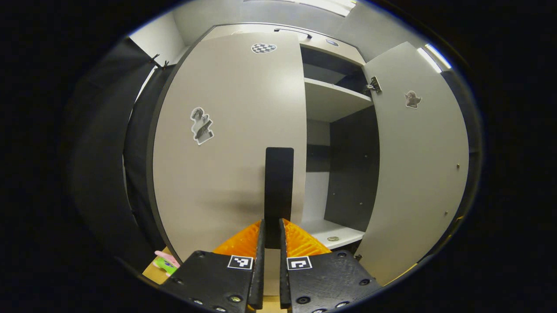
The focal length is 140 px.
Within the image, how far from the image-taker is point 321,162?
1.776ft

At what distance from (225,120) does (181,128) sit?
74 millimetres

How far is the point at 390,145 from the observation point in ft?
0.82

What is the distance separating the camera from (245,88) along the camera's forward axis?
19.8 cm

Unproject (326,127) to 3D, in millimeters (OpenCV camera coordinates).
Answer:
(198, -137, 548)

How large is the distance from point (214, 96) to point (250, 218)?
8.82 inches

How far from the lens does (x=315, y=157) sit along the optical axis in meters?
0.54

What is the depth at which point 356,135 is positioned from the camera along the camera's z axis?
391 mm

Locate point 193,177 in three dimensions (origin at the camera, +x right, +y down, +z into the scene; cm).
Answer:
(-12.6, 3.4, 17.8)

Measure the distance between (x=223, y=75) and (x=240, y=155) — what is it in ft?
0.53

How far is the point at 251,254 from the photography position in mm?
74

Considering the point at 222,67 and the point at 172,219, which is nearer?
the point at 172,219

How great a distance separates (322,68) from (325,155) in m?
0.38

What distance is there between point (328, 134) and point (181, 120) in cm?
52.0

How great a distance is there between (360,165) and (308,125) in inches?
10.58

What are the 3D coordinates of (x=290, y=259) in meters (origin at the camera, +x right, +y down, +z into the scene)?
(0.008, 0.070, 0.062)

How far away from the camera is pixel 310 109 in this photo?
0.42 metres

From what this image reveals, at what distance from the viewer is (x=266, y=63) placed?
0.681ft

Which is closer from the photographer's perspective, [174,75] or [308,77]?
[174,75]

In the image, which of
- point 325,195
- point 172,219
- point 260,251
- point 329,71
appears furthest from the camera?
point 325,195

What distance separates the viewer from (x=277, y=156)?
15.8cm

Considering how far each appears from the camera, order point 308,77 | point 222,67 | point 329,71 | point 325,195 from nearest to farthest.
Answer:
1. point 222,67
2. point 329,71
3. point 308,77
4. point 325,195

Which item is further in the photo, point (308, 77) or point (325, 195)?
point (325, 195)
